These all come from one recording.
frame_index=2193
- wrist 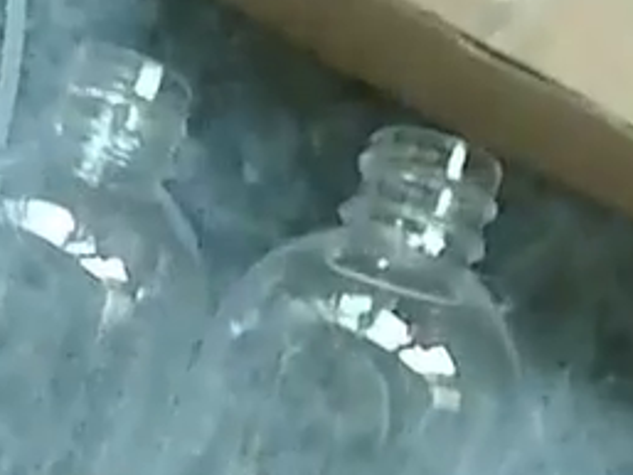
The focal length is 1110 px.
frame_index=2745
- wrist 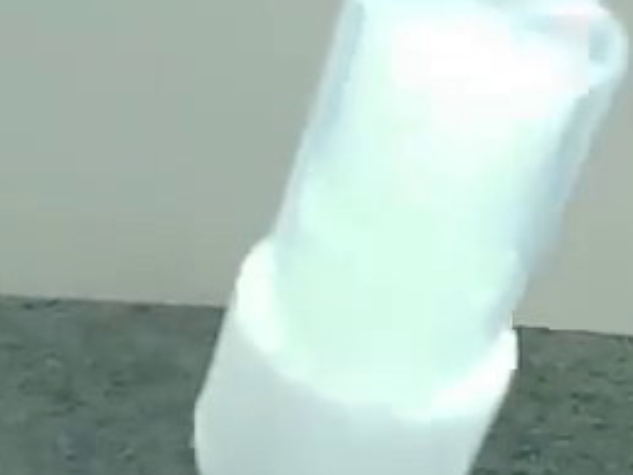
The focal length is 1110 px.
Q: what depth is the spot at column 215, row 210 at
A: Roughly 311 millimetres from the viewpoint.
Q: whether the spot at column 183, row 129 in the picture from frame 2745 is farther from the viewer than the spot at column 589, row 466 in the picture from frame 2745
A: Yep.
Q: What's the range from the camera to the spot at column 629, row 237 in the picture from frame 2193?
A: Roughly 168 millimetres from the viewpoint.
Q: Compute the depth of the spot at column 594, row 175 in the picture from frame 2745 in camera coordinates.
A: Around 290 millimetres.
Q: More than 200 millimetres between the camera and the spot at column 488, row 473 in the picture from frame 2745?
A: Yep.
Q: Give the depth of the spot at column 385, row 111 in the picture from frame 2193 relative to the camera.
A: 174 millimetres.
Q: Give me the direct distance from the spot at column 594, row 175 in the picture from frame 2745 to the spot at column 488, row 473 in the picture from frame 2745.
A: They're about 83 millimetres apart.
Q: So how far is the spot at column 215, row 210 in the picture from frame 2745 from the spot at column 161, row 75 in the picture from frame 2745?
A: About 40 millimetres apart.
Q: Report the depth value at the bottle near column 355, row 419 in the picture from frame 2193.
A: About 165 millimetres.
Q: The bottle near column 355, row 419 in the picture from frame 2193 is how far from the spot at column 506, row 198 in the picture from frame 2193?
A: Best guess: 40 millimetres.
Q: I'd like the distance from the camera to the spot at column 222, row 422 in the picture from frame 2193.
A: Estimated at 164 millimetres.
